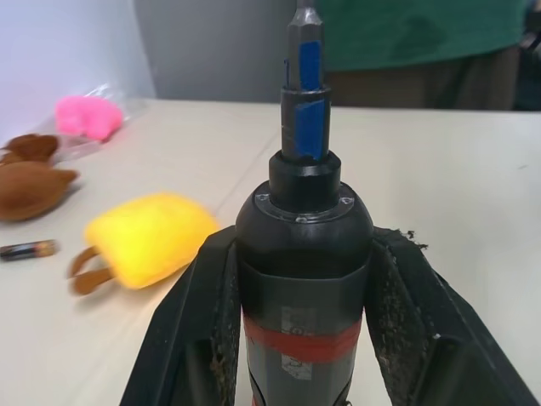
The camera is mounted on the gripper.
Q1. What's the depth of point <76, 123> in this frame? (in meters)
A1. Around 0.52m

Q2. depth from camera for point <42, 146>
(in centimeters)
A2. Around 46cm

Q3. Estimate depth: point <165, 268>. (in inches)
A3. Around 10in

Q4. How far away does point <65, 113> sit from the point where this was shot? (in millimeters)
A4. Around 527mm

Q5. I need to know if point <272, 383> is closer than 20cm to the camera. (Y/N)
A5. Y

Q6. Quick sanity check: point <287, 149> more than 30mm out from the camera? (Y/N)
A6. Y

